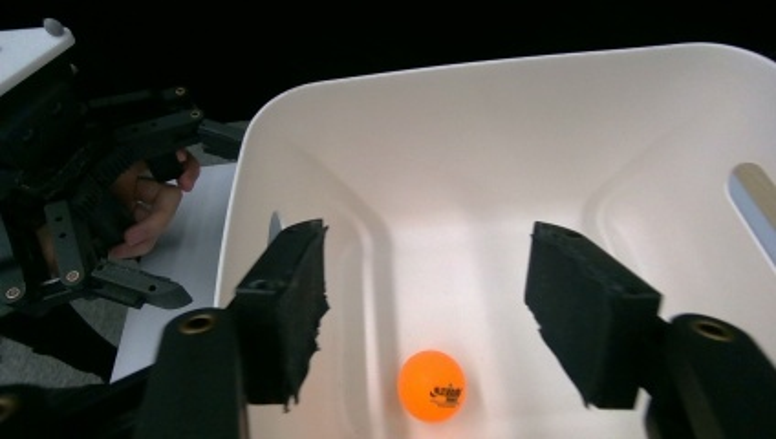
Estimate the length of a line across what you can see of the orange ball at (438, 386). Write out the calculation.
Physical size: about 4.2 cm
Opposite edges: (398, 386), (465, 386)
Size in pixels = 465 - 398 = 67 px
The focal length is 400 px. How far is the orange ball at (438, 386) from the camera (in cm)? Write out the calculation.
Distance = focal length * physical size / size in pixels = 400 * 4.2 / 67 = 25.1 cm
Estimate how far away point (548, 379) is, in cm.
25.7
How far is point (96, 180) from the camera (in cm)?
22.2
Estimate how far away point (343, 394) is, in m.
0.26
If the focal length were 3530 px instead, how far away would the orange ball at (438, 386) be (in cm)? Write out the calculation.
Distance = focal length * physical size / size in pixels = 3530 * 4.2 / 67 = 221.3 cm
